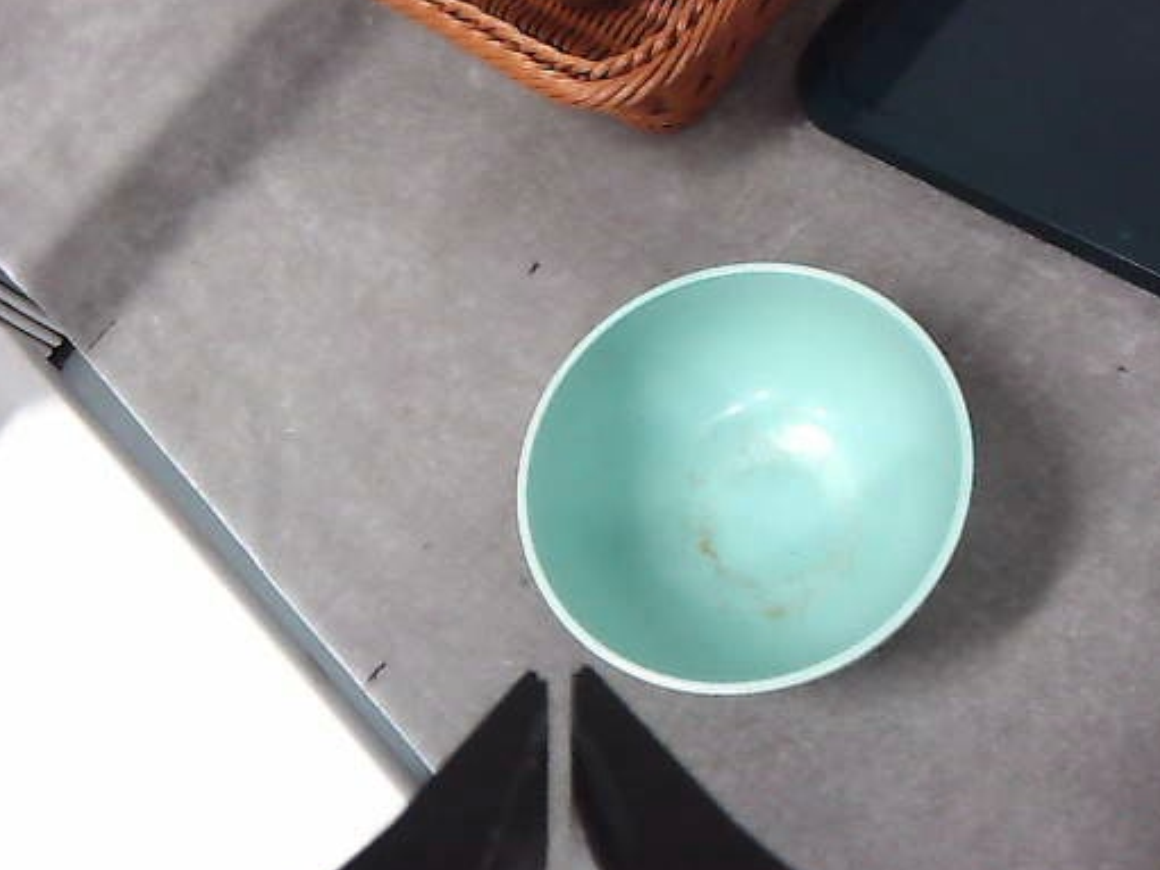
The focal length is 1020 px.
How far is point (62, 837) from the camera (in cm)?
37.1
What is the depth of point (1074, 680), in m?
0.270
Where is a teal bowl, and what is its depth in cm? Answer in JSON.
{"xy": [750, 450], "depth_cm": 32.4}
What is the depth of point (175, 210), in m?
0.476
